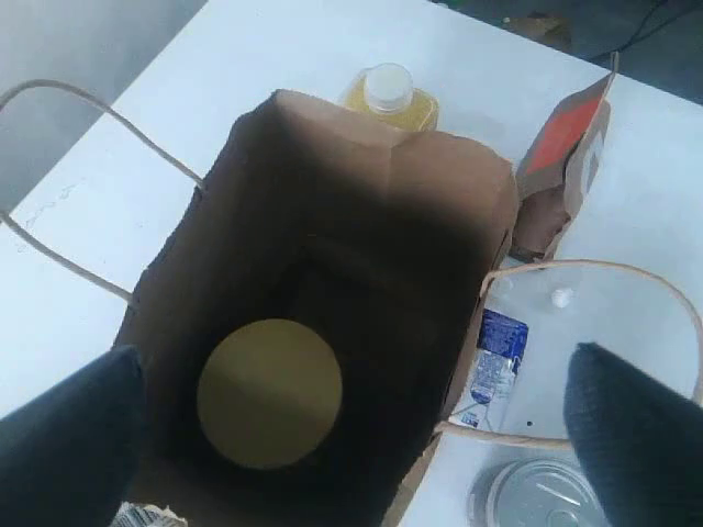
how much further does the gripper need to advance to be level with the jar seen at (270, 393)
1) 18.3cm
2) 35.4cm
1

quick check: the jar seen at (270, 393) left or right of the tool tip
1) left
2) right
1

